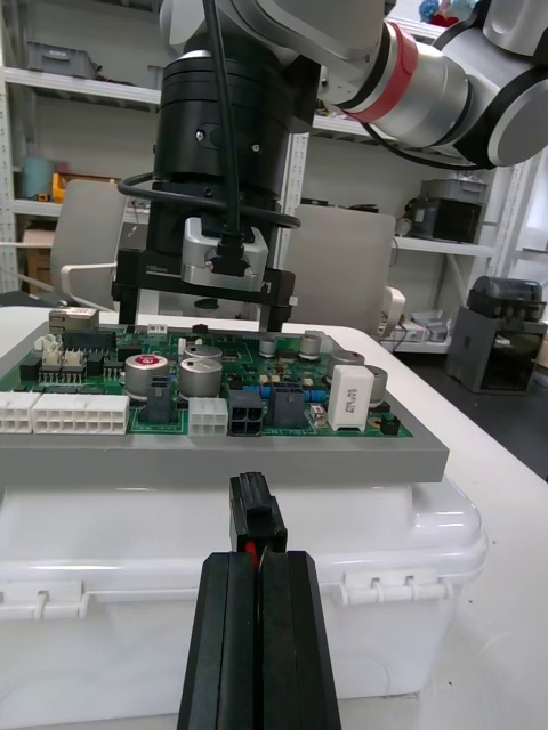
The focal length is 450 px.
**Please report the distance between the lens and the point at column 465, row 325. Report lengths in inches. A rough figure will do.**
115 inches.

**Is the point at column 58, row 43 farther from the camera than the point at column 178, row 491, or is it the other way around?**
The point at column 58, row 43.

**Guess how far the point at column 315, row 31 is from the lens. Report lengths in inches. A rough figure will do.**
10 inches.

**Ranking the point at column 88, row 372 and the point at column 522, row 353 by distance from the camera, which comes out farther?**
The point at column 522, row 353.

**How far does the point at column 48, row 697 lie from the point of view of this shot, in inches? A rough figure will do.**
8 inches.

